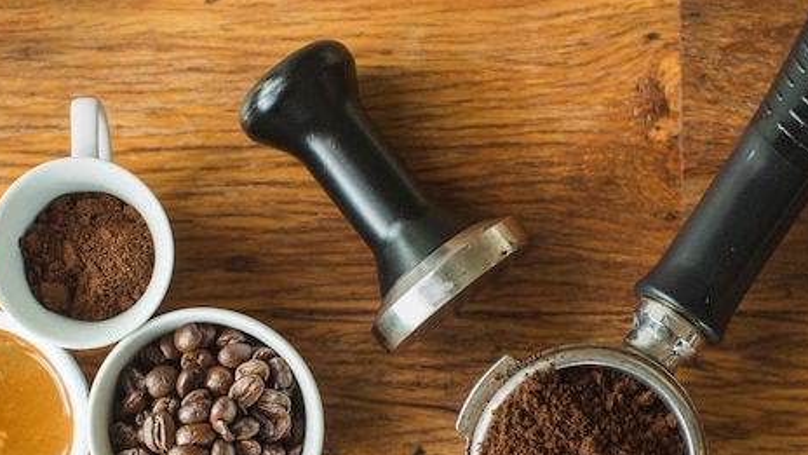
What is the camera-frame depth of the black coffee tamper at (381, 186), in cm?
46.7
